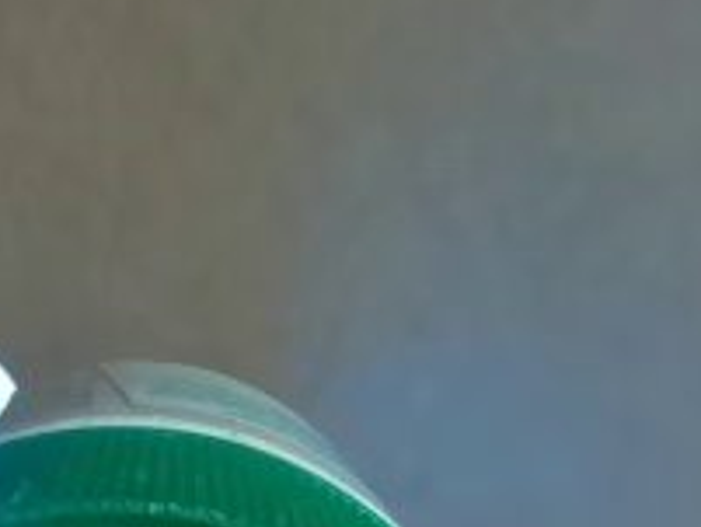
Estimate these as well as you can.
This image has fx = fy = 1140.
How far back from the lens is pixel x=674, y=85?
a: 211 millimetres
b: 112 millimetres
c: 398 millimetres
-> a
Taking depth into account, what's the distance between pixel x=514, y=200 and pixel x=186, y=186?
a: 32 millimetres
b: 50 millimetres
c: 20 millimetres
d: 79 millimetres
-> d
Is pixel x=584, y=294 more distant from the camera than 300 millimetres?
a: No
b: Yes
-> a
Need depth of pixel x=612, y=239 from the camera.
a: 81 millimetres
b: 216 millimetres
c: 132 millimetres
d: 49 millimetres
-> b
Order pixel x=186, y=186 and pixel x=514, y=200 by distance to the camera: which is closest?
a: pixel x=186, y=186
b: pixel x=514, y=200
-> b
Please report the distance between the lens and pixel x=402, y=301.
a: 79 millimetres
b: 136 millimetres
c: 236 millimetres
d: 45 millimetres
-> c
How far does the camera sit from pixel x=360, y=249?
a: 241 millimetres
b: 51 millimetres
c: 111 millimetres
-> a
